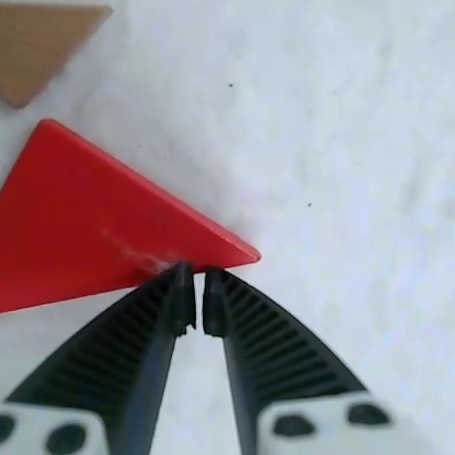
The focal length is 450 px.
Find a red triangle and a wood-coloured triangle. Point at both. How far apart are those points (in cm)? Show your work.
Red triangle: pixel (68, 235), depth ≈ 12.7 cm
Wood-coloured triangle: pixel (14, 40), depth ≈ 12.3 cm
Difference in the image plane ≈ 5.4 cm
Depth difference = 12.7 − 12.3 = 0.4 cm
Total distance = √(difference in the image plane² + depth difference²) = √(5.4² + 0.4²) = 5.4 cm
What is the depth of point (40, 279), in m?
0.128
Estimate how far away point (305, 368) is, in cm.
9.2
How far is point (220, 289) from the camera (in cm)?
11.9
